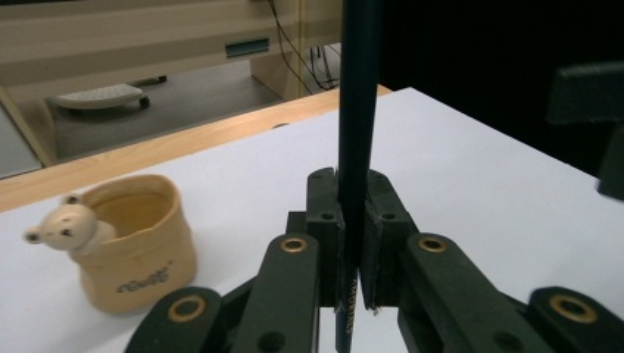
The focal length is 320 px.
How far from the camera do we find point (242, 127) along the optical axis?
0.494 m

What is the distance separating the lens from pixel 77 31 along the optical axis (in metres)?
1.091

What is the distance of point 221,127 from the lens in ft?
1.614

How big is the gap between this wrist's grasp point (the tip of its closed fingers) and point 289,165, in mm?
278

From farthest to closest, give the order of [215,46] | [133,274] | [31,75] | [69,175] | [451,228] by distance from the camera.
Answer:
[215,46] > [31,75] > [69,175] > [451,228] > [133,274]

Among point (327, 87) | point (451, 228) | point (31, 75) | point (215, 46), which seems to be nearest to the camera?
point (451, 228)

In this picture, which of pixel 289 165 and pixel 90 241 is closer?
pixel 90 241

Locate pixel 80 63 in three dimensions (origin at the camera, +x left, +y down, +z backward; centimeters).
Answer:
(84.1, -40.9, -114.7)

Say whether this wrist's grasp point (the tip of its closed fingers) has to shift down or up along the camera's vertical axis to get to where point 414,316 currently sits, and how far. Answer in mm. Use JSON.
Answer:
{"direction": "down", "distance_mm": 21}

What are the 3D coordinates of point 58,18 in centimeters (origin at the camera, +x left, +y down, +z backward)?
(83.7, -52.2, -104.4)

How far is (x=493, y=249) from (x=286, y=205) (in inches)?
8.01

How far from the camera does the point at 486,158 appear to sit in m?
0.408

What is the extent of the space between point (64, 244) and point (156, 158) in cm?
26.1

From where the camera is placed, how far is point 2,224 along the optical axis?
0.305m

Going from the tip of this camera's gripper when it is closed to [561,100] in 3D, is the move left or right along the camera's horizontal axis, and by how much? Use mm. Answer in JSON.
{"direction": "right", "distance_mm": 99}

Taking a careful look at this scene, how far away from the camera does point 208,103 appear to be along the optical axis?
1.789 meters

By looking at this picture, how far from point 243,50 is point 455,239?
1.371 m

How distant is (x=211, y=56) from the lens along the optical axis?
137.8cm

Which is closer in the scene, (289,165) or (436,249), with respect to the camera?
(436,249)

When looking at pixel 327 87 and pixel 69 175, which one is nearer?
pixel 69 175

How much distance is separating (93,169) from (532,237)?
0.505 m

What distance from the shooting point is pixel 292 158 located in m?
0.399

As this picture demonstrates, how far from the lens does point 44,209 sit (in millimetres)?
321

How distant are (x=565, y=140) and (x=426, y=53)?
558 mm

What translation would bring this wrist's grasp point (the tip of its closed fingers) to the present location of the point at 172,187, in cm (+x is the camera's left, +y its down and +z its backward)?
(11.3, 0.1, -12.4)

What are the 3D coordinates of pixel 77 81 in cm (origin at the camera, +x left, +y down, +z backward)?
(87.2, -35.3, -117.4)

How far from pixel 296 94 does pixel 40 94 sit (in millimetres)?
1094
